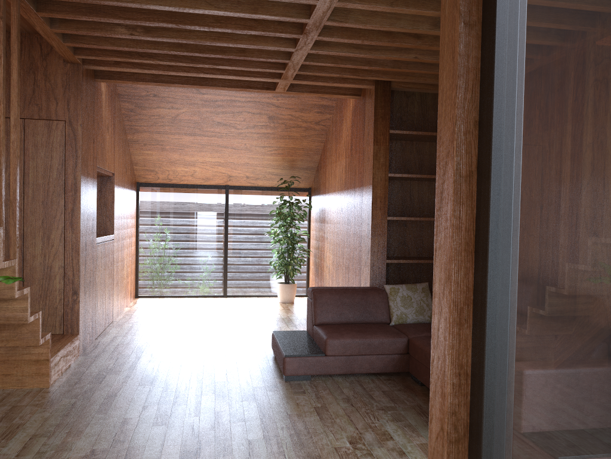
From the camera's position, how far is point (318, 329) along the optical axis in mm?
4008

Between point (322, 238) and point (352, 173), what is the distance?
1602 millimetres

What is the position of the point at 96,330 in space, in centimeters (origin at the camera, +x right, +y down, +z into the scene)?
(-198, 89, 482)

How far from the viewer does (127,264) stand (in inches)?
256

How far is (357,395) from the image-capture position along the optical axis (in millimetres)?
3421

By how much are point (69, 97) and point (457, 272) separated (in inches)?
152

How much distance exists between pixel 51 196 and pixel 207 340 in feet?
5.91

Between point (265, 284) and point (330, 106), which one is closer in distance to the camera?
point (330, 106)

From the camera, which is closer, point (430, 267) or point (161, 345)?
point (161, 345)

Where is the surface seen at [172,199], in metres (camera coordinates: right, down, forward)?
(-1.93, -0.44, 7.22)

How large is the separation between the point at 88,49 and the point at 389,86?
2428 millimetres

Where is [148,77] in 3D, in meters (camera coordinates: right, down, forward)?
(-1.46, -1.36, 4.65)

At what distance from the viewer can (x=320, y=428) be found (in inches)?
113

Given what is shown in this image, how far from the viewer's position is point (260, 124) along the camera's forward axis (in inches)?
247

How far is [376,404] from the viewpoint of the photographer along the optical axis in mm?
3254

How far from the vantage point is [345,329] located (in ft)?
12.9

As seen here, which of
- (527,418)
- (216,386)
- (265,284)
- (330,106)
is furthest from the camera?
(265,284)

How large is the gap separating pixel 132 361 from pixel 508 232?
3623 mm

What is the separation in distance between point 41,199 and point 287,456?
2866 millimetres

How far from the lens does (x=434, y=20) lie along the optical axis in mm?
3228

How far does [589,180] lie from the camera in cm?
88

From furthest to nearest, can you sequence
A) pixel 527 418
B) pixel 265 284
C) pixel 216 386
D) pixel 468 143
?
pixel 265 284, pixel 216 386, pixel 468 143, pixel 527 418

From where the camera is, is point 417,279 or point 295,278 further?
point 295,278
